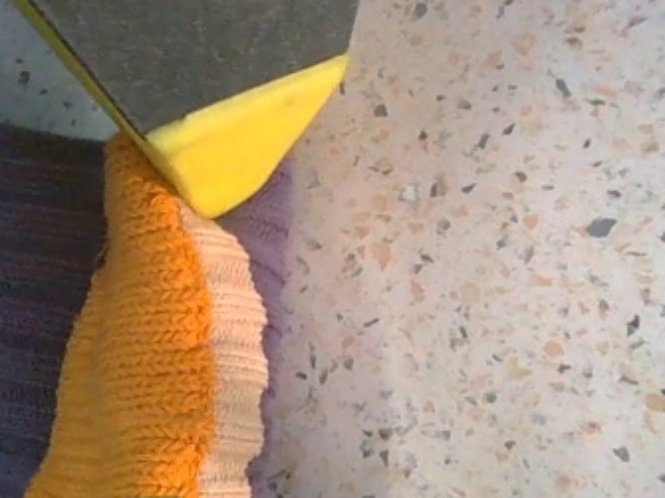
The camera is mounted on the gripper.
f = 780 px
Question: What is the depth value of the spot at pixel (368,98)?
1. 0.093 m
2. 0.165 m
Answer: 2

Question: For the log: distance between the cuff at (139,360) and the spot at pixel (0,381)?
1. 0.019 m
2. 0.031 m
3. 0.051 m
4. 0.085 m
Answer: 3

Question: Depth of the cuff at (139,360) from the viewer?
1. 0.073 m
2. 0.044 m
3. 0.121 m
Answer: 3

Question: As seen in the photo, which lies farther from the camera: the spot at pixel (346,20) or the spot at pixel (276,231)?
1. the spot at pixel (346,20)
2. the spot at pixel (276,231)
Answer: 2

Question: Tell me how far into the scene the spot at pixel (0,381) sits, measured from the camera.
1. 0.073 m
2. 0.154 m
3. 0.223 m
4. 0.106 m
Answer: 2

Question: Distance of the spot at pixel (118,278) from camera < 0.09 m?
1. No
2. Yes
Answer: 1

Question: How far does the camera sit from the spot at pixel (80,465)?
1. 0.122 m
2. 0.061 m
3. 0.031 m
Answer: 1

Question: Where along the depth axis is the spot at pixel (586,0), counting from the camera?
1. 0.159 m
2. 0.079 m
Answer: 1

